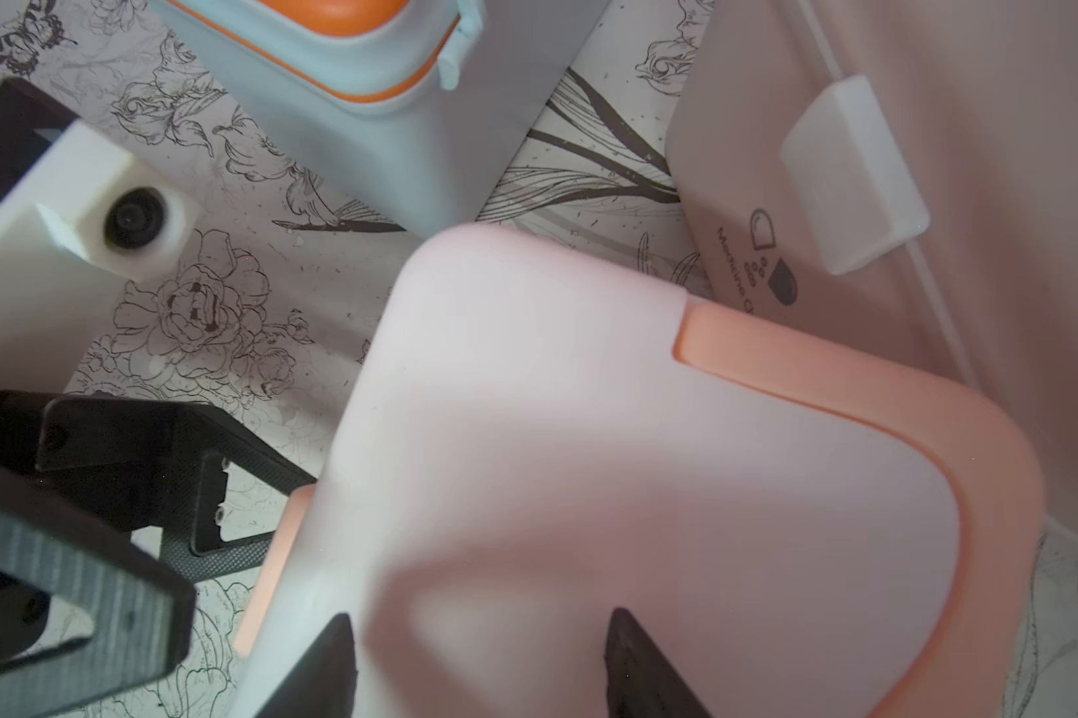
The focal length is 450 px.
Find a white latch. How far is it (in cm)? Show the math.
Position in the image: (859, 195)
Edge pixels: (814, 100), (883, 254)
Apparent size = √((883 - 814)² + (254 - 100)²) = 169 px
Real size ≈ 4.6 cm
Depth = focal length · real size / apparent size = 450 · 4.6 / 169 = 12.2 cm
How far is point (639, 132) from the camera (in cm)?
27.1
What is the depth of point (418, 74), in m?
0.148
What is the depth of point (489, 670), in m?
0.100
